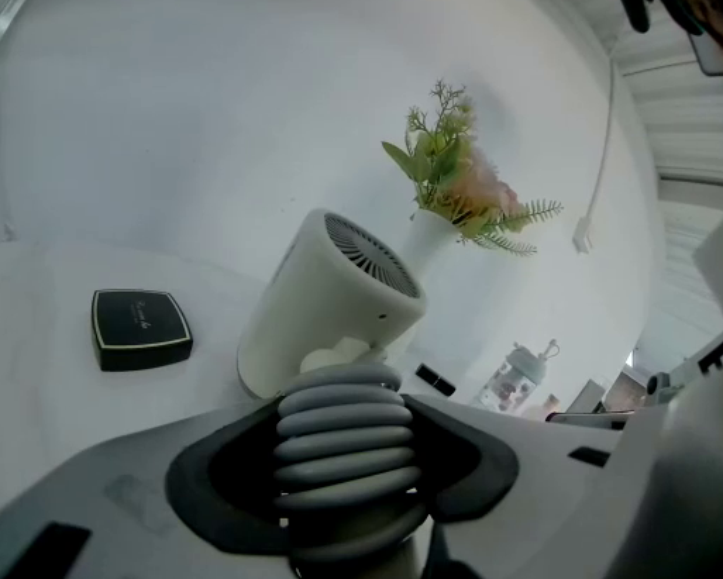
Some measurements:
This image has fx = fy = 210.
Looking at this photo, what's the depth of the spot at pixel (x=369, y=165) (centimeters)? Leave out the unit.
35.4
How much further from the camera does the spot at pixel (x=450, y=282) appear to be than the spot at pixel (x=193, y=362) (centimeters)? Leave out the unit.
34.2
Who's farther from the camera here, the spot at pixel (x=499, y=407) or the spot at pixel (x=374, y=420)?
spot at pixel (x=499, y=407)
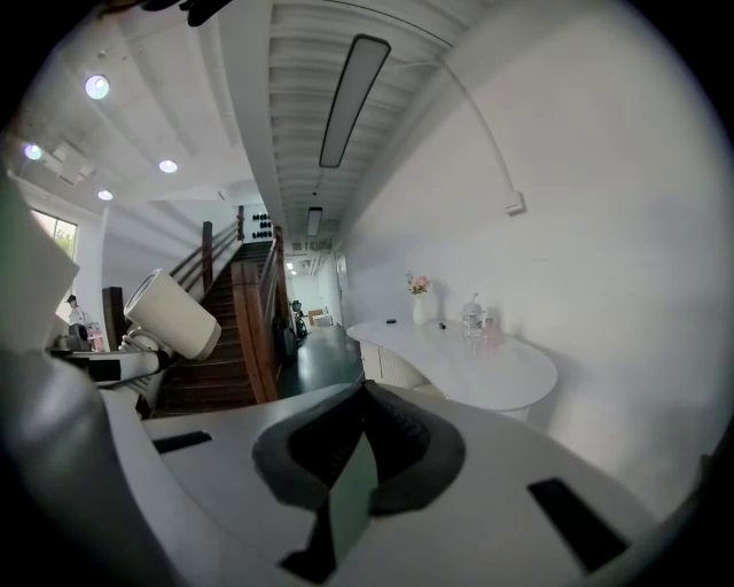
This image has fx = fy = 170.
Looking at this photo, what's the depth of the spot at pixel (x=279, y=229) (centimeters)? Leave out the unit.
284.8
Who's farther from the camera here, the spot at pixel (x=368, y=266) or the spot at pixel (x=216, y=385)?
spot at pixel (x=368, y=266)
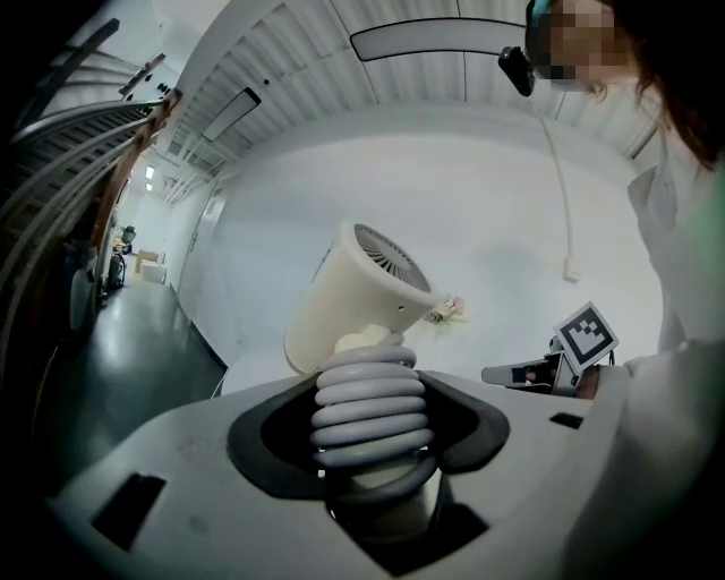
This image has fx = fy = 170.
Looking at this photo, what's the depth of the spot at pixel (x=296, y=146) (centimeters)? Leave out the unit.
127.4
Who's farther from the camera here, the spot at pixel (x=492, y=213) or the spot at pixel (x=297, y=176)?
spot at pixel (x=297, y=176)
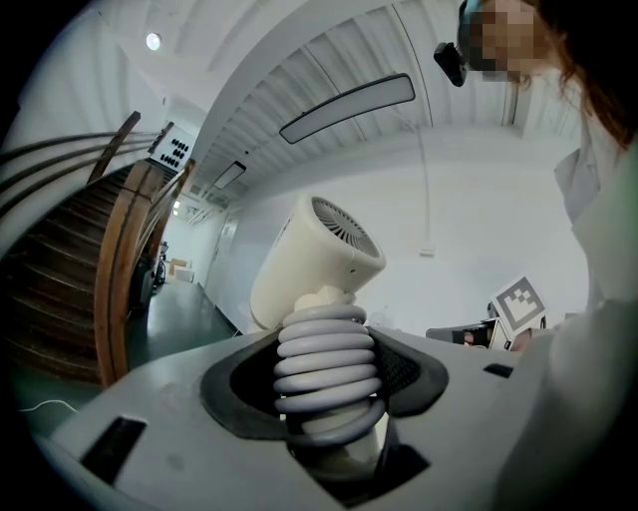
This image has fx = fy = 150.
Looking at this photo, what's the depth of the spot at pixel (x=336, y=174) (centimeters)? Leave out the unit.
149.3
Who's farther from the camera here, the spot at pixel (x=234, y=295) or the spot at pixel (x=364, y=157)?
spot at pixel (x=234, y=295)
